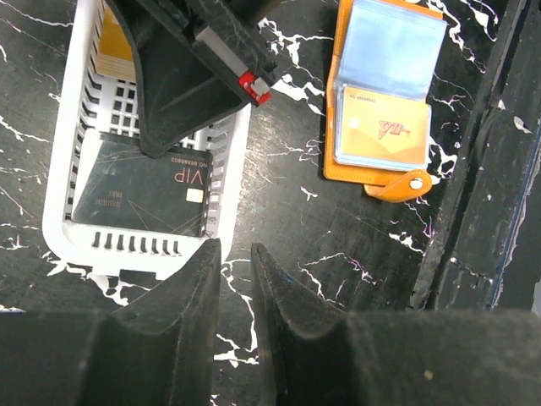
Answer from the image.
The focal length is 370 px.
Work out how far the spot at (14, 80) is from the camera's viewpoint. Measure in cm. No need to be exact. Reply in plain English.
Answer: It's 21 centimeters away.
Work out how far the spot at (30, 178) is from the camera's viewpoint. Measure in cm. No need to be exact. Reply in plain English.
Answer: It's 22 centimeters away.
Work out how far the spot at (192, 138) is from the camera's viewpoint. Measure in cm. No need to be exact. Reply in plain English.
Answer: It's 26 centimeters away.
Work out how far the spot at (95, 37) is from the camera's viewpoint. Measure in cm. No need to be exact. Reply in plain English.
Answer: It's 21 centimeters away.
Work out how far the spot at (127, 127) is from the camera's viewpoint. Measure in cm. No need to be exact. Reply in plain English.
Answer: It's 24 centimeters away.
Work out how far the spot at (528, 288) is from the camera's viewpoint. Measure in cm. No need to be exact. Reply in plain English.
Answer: It's 40 centimeters away.
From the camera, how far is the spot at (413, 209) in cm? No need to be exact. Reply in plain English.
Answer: 34 centimeters or so.
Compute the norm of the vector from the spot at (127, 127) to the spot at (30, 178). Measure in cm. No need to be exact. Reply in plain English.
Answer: Estimated: 7 centimeters.
